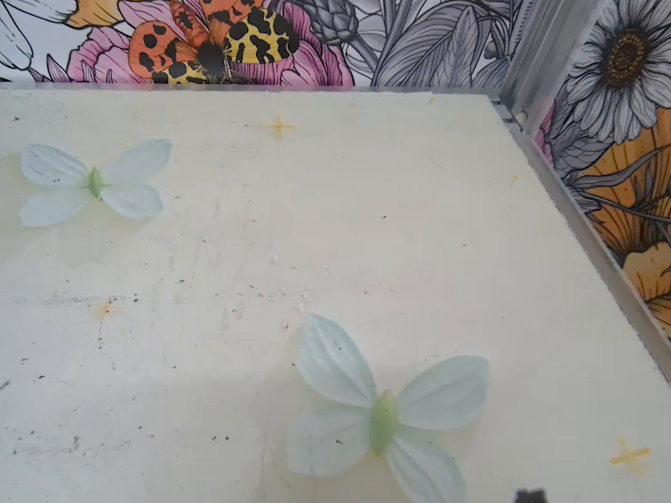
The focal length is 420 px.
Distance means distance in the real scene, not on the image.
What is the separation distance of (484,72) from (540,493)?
38.4 cm

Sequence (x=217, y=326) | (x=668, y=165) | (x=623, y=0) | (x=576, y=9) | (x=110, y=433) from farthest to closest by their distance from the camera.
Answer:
(x=576, y=9), (x=623, y=0), (x=668, y=165), (x=217, y=326), (x=110, y=433)

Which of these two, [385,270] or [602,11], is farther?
[602,11]

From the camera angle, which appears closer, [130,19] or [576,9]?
[130,19]

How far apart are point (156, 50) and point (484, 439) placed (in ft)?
1.275

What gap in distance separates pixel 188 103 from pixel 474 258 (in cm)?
25.5

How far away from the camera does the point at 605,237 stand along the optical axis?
14.68 inches

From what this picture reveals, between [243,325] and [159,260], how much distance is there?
0.225 ft

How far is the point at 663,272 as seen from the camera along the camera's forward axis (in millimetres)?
322

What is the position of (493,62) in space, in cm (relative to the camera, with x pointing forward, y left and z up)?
(44.8, -15.5, 17.3)

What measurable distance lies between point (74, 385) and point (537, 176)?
343 mm

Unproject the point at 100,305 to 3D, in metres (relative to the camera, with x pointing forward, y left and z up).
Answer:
(0.224, 0.132, -0.029)

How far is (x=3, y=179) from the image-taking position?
276 millimetres

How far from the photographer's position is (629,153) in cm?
35.2

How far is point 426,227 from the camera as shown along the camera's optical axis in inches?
11.60

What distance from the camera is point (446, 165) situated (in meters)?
0.340

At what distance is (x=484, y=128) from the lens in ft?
1.243

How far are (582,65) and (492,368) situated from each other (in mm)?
297

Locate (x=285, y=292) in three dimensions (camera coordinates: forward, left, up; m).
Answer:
(0.246, 0.030, -0.024)

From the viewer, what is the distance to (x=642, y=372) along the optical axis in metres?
0.242

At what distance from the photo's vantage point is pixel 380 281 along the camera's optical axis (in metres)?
0.259

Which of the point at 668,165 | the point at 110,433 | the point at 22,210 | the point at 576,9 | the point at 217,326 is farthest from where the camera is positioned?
the point at 576,9

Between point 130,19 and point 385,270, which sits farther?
point 130,19
